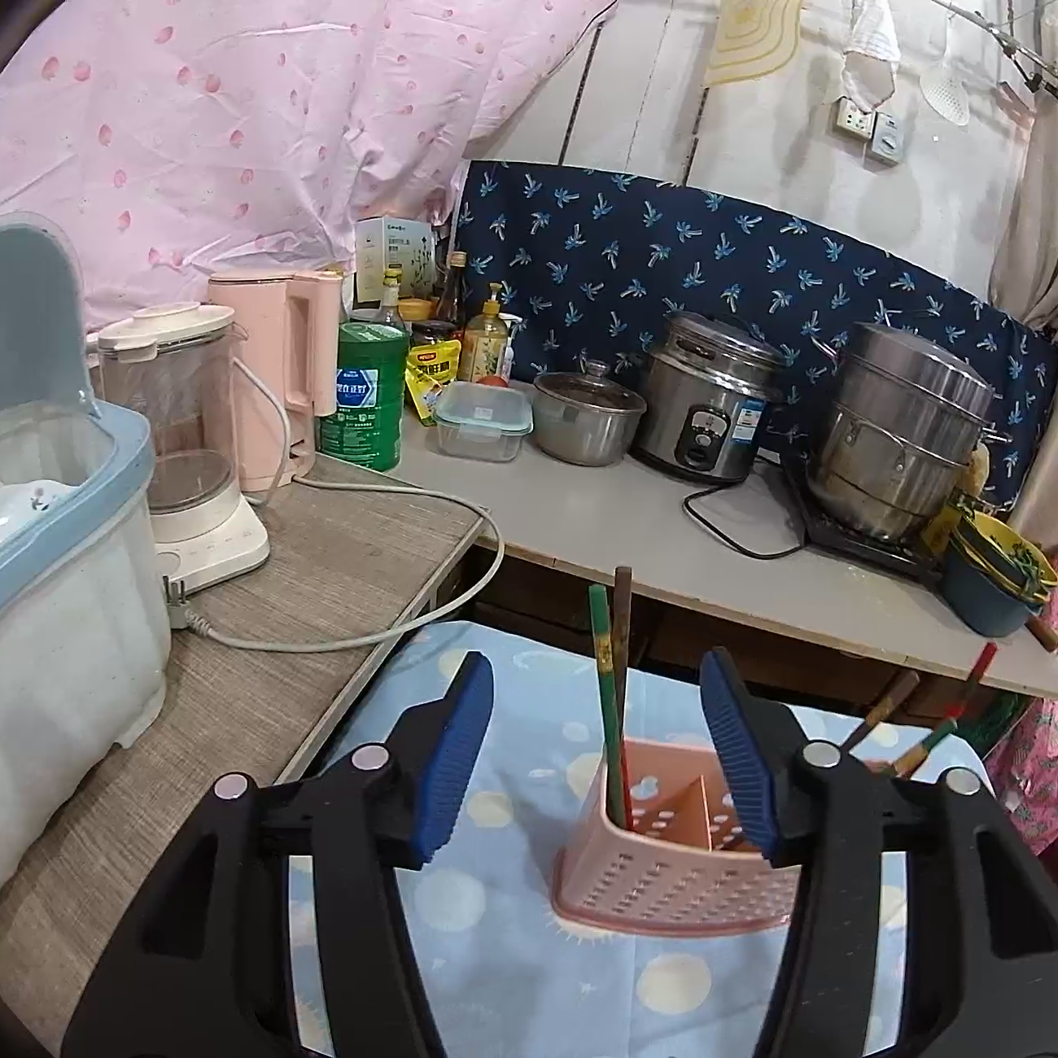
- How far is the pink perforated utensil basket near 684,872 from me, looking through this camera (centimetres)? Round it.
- about 21 centimetres
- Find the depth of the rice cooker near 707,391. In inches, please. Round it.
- about 30 inches
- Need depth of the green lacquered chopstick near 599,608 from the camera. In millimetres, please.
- about 207 millimetres
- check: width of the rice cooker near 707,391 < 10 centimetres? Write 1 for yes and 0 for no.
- 0
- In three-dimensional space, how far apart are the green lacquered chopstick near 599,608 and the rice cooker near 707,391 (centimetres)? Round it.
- about 63 centimetres
